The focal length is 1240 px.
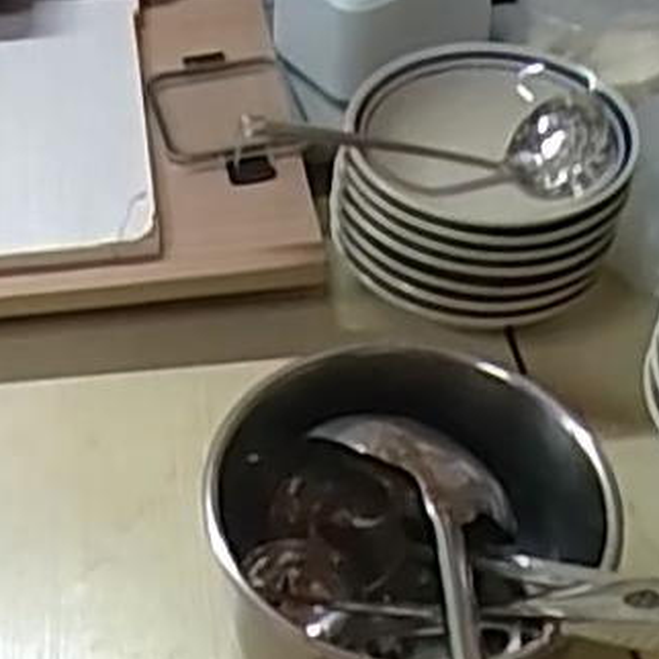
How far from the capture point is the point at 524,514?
0.669 metres

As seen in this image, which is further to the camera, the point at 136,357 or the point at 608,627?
the point at 136,357

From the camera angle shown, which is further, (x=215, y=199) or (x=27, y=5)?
(x=27, y=5)

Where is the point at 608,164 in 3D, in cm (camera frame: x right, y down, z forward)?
(16.9, -10.0, 76.3)

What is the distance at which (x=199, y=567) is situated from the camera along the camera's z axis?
0.688 metres

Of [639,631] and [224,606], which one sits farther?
[224,606]

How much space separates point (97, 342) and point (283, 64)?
28.0cm

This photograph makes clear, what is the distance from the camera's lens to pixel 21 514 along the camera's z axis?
0.713 m

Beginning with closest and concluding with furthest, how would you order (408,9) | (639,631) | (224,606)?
(639,631)
(224,606)
(408,9)

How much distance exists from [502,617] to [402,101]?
376 millimetres

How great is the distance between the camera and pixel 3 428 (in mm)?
761

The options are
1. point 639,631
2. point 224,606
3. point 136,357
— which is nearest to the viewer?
point 639,631

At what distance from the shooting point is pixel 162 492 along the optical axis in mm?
725

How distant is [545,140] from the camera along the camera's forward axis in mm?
797

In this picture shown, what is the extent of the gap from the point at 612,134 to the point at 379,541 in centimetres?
28.9

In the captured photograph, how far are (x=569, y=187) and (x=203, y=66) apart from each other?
0.303 metres

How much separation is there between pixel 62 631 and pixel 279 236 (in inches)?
10.90

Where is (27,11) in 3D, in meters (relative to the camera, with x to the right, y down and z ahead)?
(-0.231, -0.244, 0.927)

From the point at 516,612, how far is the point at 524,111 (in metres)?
0.351

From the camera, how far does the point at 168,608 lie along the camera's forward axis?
671mm

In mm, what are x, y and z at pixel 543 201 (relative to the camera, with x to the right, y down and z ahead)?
(130, -79, 768)

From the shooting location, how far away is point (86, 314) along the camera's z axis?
78.6 cm

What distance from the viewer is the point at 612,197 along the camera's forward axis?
0.744 meters
